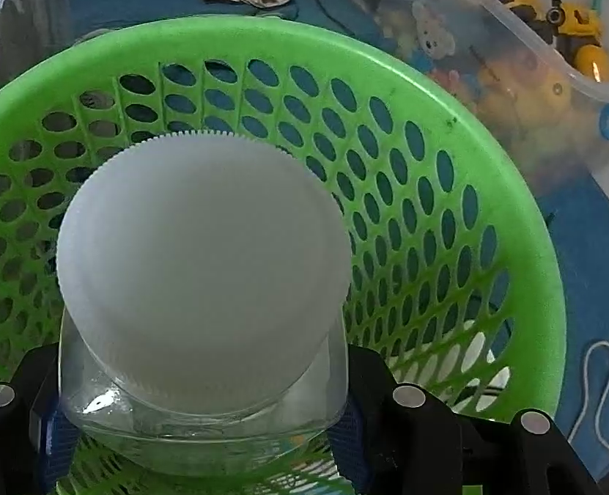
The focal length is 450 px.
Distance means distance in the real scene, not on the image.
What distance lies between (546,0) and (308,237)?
0.660 metres

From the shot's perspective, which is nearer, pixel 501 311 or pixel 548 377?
pixel 548 377

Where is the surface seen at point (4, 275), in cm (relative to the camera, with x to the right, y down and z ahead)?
(-13.9, 1.7, 17.8)

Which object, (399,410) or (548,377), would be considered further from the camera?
(548,377)

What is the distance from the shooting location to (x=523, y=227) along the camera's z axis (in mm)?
190

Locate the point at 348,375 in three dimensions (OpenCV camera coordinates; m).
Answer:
(0.010, 0.027, 0.093)

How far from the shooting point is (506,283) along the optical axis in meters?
0.195

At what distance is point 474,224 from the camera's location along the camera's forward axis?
0.218m

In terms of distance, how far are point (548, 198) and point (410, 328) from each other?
17.95 inches

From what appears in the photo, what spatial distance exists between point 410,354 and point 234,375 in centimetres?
21.4

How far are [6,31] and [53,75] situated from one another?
0.502 feet

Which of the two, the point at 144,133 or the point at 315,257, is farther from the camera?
the point at 144,133

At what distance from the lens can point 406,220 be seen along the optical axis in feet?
0.856

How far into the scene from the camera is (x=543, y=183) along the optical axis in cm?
55.0

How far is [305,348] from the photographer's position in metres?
0.068

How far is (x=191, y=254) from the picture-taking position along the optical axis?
0.067m

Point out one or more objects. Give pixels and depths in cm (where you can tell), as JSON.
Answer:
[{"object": "white ribbed lid", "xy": [203, 270], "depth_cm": 6.6}, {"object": "green mesh basket", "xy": [456, 190]}]

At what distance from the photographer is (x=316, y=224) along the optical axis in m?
0.074
